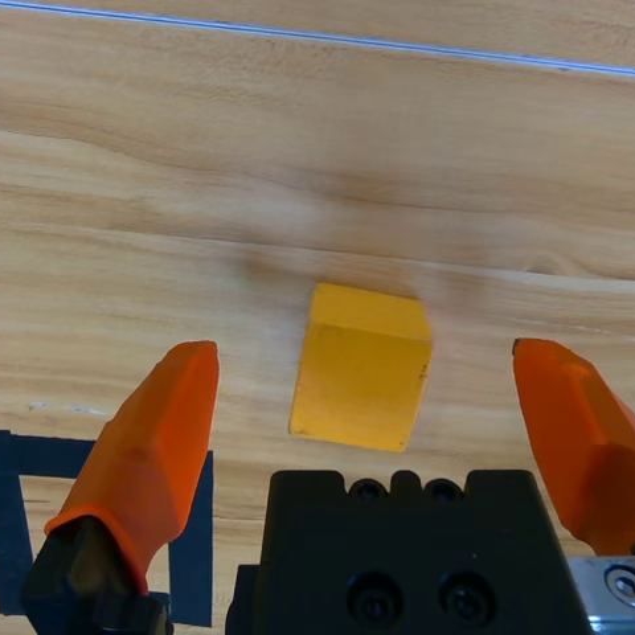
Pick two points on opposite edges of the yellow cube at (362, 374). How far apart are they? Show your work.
Physical span ≈ 5.3 cm
Edge pixels: (349, 445), (378, 293)
Span in the image = √((378 − 349)² + (445 − 293)²) = 155 px
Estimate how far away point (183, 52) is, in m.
0.16
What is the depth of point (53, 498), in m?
0.22
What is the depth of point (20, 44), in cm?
15.9
